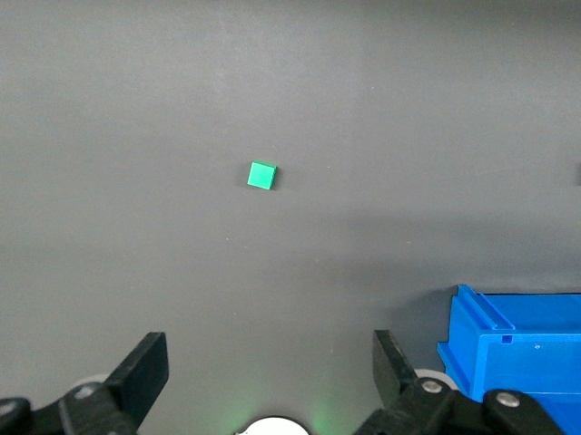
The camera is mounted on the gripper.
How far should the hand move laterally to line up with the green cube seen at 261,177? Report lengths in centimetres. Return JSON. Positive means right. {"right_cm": -4.0}
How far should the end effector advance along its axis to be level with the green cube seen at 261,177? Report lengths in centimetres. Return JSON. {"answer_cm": 40.0}
